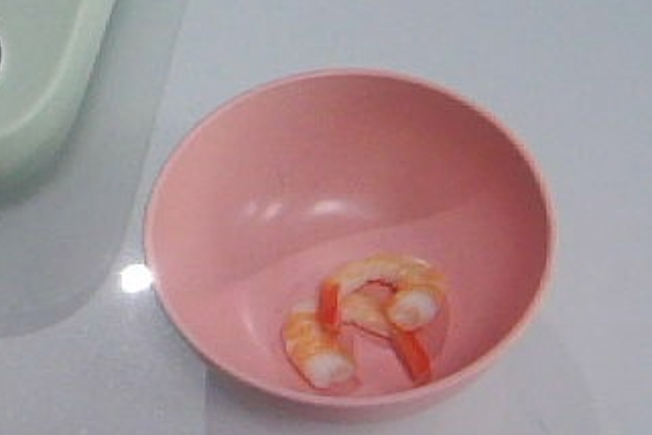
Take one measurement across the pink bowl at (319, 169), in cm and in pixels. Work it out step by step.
True size ≈ 13.1 cm
Edge pixels: (162, 176), (539, 302)
Size in the image = √((539 − 162)² + (302 − 176)²) = 397 px
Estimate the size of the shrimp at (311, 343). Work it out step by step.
True size ≈ 3.1 cm
Edge pixels: (289, 316), (342, 382)
Size in the image = √((342 − 289)² + (382 − 316)²) = 85 px
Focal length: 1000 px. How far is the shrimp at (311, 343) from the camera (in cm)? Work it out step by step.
Depth = focal length × true size / size in the image = 1000 × 3.1 / 85 = 36.5 cm
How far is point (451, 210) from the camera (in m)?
0.366
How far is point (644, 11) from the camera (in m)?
0.456
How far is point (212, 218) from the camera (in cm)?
35.5
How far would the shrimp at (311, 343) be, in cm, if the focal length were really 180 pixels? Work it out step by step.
Depth = focal length × true size / size in the image = 180 × 3.1 / 85 = 6.6 cm
